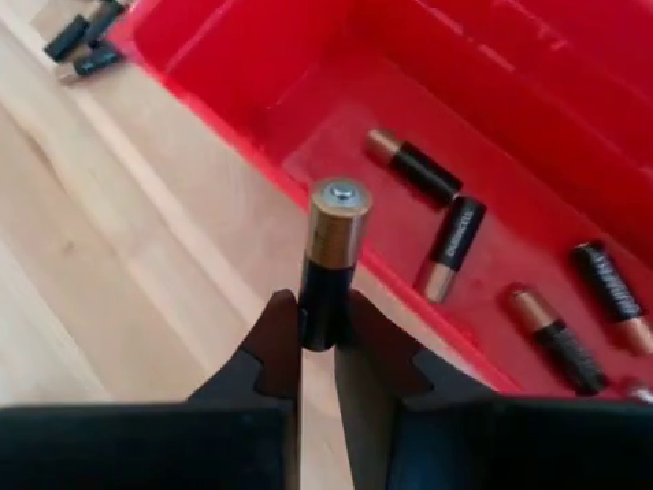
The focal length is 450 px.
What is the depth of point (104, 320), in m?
0.24
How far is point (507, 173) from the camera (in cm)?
20.6
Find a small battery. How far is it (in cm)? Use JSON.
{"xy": [593, 263], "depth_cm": 18.7}
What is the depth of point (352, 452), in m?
0.09
